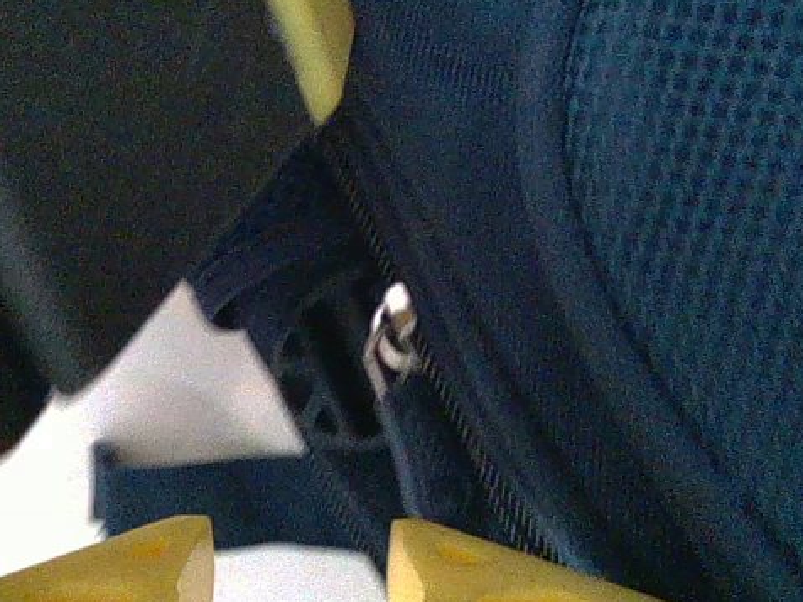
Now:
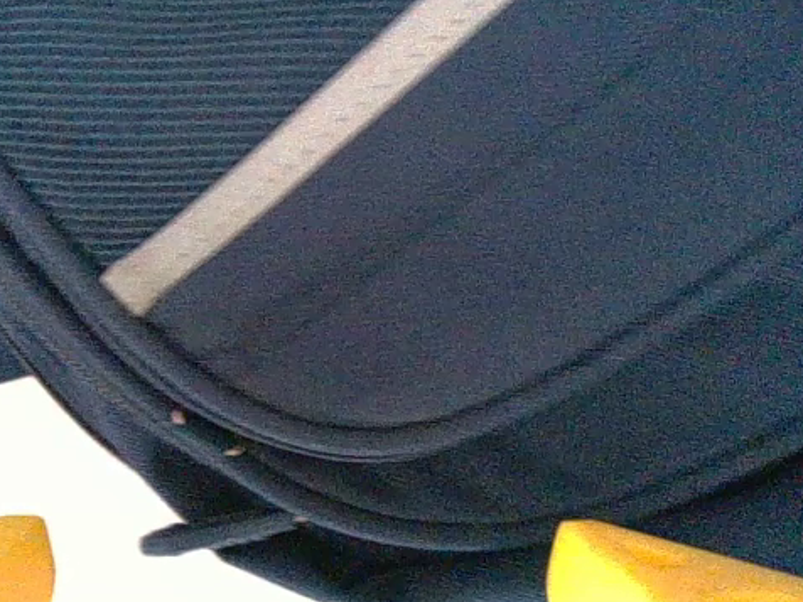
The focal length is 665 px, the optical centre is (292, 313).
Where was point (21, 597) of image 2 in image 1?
on the gripper
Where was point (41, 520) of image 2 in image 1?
on the gripper
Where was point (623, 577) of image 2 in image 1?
on the gripper
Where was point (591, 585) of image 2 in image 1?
on the gripper
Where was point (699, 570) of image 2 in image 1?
on the gripper
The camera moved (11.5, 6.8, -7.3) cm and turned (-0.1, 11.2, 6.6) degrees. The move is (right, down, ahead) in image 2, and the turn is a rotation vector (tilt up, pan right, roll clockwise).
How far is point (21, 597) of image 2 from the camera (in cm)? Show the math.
In image 1: it moves with the camera, so can't triangulate
Estimated depth: about 8.5 cm
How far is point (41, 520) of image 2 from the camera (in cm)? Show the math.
In image 1: it moves with the camera, so can't triangulate
Estimated depth: about 9.2 cm
